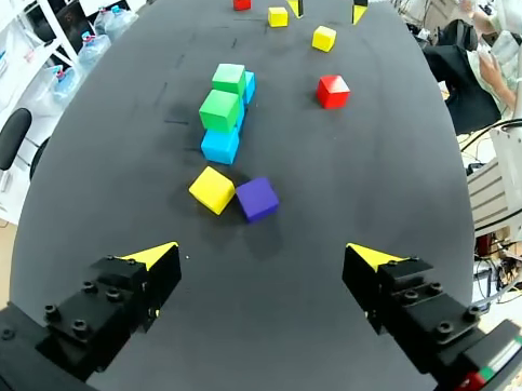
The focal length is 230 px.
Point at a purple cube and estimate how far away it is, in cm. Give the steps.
Pixel: (258, 201)
Edges: (249, 181), (266, 215)
Size in the image = √((266 - 249)² + (215 - 181)²) = 38 px
Physical size ≈ 3.4 cm
Distance = focal length · physical size / size in the image = 230 · 3.4 / 38 = 20.6 cm
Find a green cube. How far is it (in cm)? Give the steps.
Pixel: (221, 107)
Edges: (215, 129), (223, 92)
Size in the image = √((223 - 215)² + (129 - 92)²) = 38 px
Physical size ≈ 3.7 cm
Distance = focal length · physical size / size in the image = 230 · 3.7 / 38 = 22.4 cm
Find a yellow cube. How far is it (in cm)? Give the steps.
Pixel: (213, 190)
Edges: (198, 178), (229, 201)
Size in the image = √((229 - 198)² + (201 - 178)²) = 39 px
Physical size ≈ 3.6 cm
Distance = focal length · physical size / size in the image = 230 · 3.6 / 39 = 21.2 cm
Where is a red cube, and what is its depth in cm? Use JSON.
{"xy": [333, 91], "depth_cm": 25.5}
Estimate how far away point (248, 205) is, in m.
0.20
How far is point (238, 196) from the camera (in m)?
0.20
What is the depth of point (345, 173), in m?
0.24
